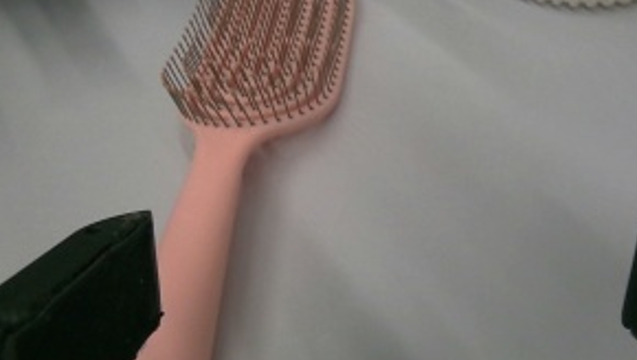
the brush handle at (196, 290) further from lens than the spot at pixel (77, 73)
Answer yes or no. no
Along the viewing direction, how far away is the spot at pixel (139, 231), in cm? about 8.0 cm
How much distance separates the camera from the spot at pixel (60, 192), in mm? about 212 mm
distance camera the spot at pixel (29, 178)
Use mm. about 219 mm
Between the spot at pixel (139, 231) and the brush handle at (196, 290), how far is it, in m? about 0.073 m
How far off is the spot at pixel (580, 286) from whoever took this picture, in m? about 0.147 m
